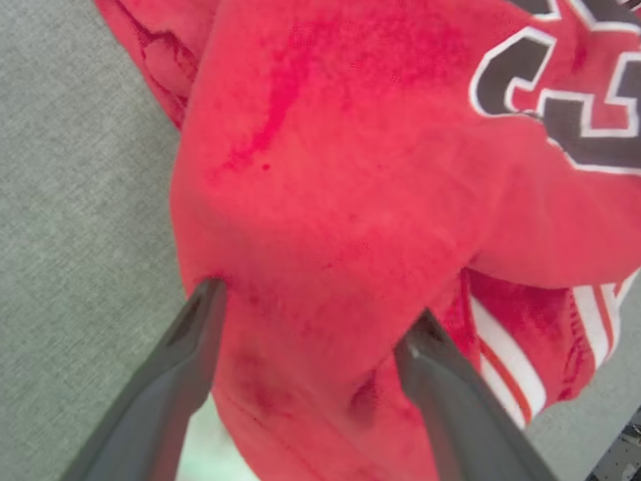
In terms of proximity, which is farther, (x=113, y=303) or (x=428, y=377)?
(x=113, y=303)

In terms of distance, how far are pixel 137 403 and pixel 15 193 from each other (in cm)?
10.2

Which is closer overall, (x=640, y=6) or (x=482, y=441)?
(x=482, y=441)

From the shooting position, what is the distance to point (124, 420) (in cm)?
6.2

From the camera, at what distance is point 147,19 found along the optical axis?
5.04 inches

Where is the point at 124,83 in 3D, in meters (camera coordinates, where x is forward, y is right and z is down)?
(0.133, -0.069, -0.055)

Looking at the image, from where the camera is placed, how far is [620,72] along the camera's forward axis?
0.421ft

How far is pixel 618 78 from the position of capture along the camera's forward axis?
5.07 inches

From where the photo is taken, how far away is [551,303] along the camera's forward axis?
0.448 ft

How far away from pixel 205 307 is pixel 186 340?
0.011 metres

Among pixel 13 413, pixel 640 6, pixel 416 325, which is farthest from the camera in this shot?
pixel 640 6

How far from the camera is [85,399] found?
0.416 feet

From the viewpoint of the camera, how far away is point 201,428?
13.4 cm

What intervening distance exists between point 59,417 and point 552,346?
0.165 m

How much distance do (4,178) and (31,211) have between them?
14mm

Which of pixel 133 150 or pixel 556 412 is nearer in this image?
pixel 133 150

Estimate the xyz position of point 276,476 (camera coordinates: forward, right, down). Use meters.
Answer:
(0.129, -0.014, 0.076)

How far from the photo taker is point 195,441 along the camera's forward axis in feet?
0.435

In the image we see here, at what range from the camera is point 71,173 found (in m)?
0.128

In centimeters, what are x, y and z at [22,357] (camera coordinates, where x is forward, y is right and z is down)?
(12.3, -9.6, 3.8)

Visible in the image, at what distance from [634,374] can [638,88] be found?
144 mm

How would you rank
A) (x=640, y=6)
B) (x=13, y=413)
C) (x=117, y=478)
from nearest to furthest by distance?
(x=117, y=478) < (x=13, y=413) < (x=640, y=6)

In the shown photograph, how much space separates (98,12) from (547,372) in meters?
0.201
